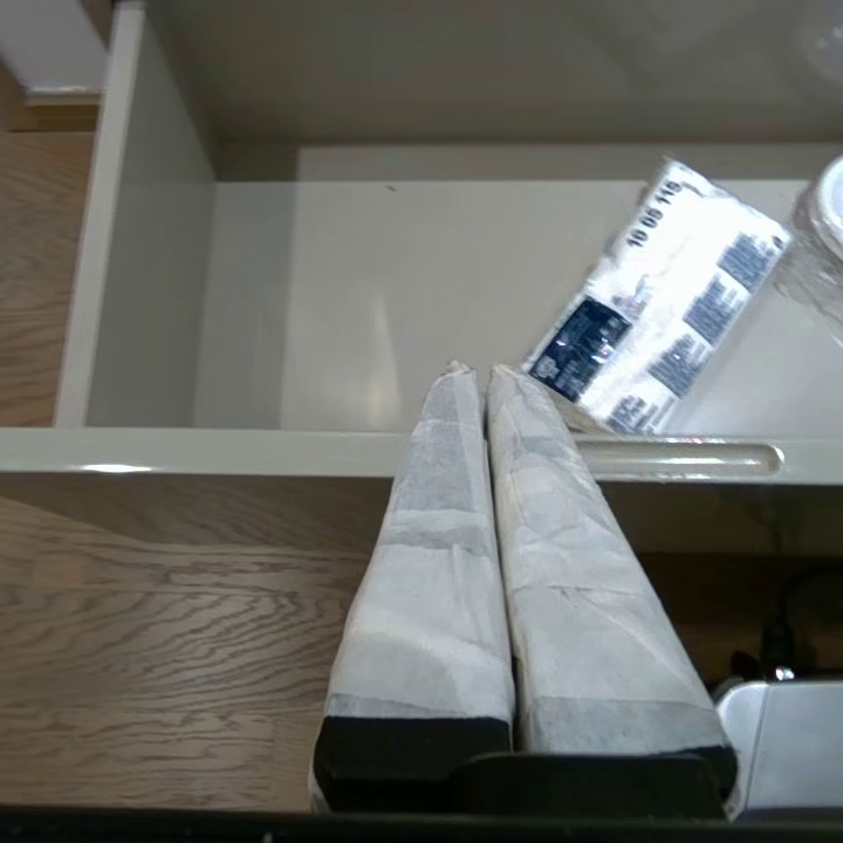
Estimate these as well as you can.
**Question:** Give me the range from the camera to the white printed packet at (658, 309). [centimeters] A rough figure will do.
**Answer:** 48 centimeters.

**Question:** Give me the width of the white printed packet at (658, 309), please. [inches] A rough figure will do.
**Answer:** 4 inches.

